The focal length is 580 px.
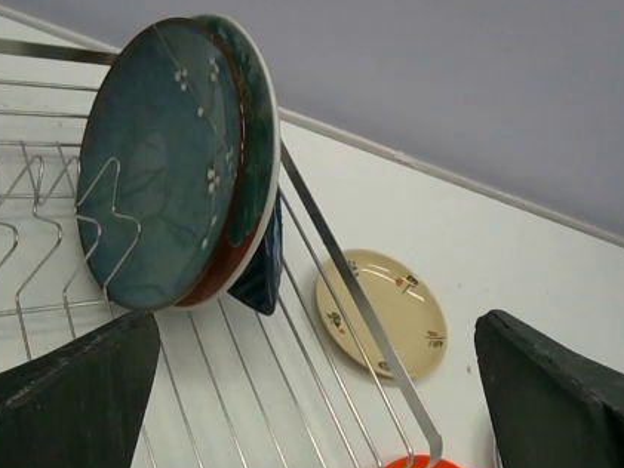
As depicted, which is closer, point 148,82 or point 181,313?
point 148,82

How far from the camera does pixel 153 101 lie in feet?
1.414

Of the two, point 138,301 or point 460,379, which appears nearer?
point 138,301

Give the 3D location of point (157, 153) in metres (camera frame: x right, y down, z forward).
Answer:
(-0.110, -0.057, 0.421)

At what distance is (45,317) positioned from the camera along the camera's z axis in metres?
0.438

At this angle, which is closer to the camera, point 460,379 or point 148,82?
point 148,82

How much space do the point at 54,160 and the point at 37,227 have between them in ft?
0.270

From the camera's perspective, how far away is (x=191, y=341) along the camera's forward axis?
47.7 centimetres

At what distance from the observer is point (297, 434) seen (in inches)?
18.25

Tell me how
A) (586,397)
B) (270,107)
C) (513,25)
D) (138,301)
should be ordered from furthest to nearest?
(513,25) > (138,301) > (270,107) > (586,397)

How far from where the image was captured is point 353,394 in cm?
51.5

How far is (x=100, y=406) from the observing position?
11.4 centimetres

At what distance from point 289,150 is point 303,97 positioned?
0.327 ft

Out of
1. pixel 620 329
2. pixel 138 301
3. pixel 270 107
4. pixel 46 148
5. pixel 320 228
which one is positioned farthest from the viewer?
pixel 620 329

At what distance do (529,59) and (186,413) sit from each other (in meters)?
0.595

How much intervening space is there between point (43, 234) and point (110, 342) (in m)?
0.407

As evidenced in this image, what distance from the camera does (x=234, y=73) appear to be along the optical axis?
370mm

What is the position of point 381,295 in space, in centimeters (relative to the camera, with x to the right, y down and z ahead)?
(7.3, 6.5, 60.6)

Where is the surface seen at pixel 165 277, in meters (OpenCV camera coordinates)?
(-0.099, 0.030, 0.398)

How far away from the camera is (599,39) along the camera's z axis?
2.329 feet

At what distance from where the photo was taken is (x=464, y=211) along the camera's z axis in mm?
796

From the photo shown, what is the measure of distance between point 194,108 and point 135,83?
0.084m

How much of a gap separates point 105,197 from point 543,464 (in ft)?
1.388
